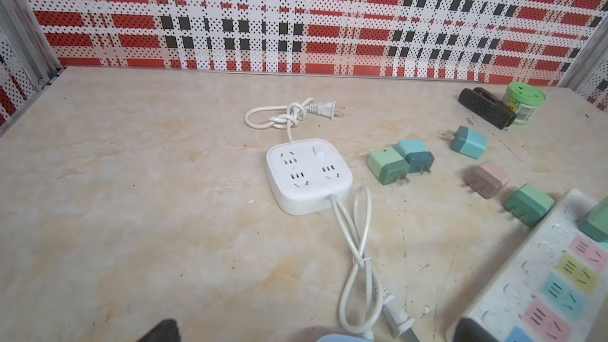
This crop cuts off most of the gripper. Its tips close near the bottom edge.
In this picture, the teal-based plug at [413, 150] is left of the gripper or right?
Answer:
right
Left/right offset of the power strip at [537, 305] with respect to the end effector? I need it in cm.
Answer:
21.1cm to the right
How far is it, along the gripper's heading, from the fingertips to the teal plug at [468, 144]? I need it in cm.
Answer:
around 35.7cm
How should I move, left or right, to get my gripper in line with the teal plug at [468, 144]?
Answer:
right
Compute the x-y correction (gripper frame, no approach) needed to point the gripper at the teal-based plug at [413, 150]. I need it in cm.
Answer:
14.8cm to the right / 6.2cm down
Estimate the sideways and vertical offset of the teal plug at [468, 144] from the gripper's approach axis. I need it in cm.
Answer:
24.9cm to the right / 6.9cm down
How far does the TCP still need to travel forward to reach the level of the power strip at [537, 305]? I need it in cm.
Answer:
around 12.0cm
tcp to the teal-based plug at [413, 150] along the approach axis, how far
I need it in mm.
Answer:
around 320mm
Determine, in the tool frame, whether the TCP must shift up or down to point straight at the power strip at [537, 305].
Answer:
down
